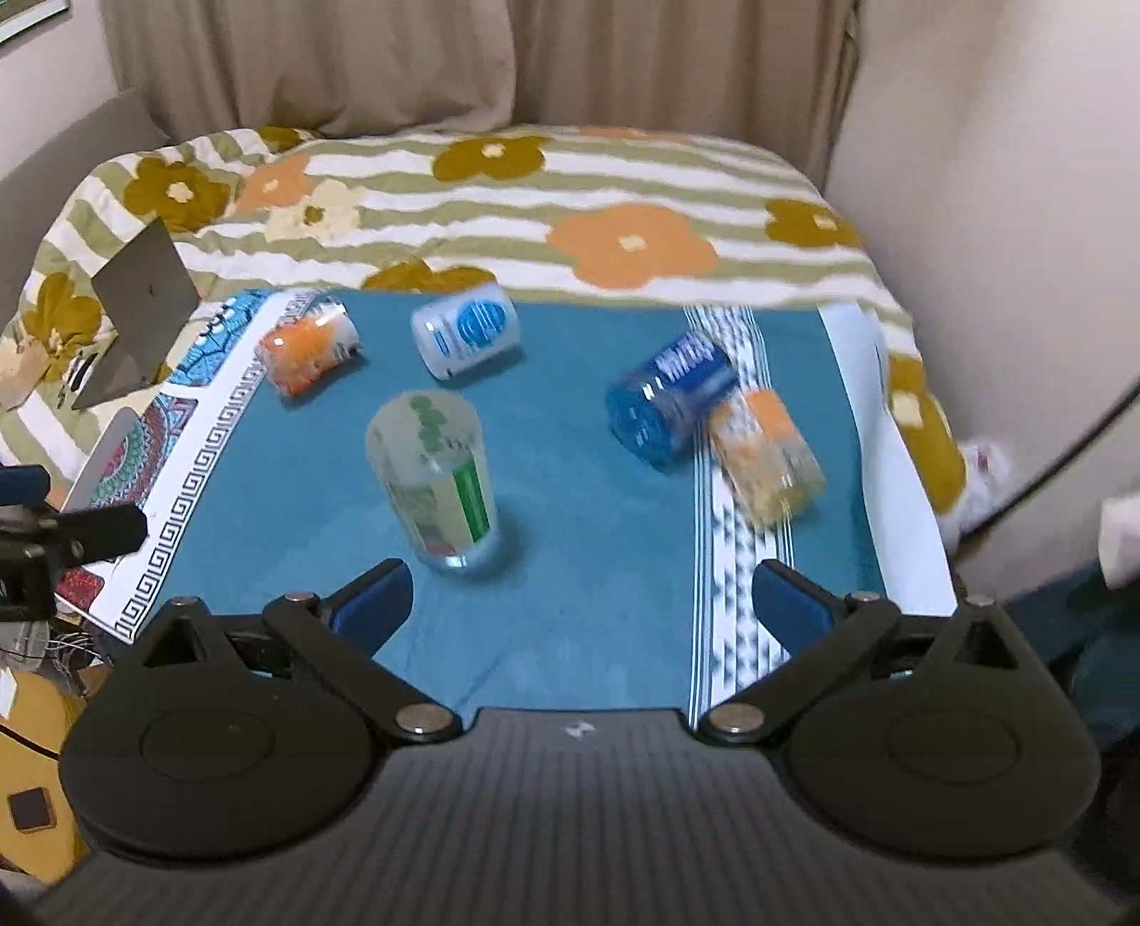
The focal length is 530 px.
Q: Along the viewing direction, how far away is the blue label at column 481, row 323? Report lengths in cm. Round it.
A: It's roughly 39 cm from the lens.
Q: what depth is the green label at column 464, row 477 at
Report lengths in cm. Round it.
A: That's 25 cm.
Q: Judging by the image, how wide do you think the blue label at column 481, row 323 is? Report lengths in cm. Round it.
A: Somewhere near 4 cm.
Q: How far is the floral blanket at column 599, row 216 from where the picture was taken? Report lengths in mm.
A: The depth is 891 mm.
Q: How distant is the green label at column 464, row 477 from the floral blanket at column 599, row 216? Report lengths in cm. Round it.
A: My estimate is 77 cm.
